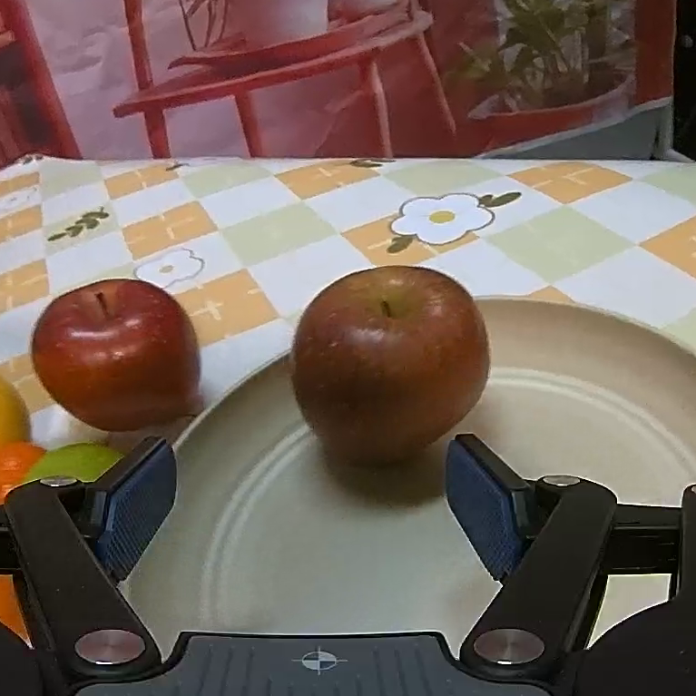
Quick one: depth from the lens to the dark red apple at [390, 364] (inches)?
7.7
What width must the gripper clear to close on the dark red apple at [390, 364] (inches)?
2.5
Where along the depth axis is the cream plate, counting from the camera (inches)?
8.0
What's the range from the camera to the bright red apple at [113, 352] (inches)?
9.4
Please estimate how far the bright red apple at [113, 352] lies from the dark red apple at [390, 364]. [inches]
4.1
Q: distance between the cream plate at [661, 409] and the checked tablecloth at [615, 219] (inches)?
6.0
